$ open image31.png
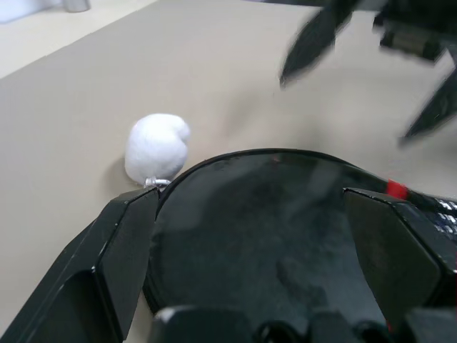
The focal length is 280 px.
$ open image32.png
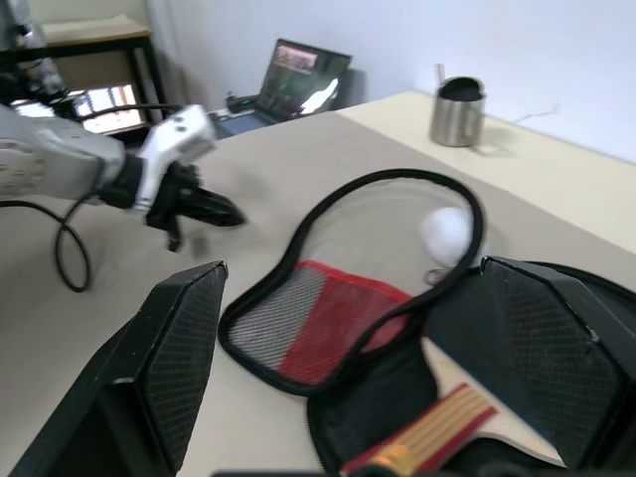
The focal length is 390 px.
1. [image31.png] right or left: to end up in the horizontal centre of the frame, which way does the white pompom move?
right
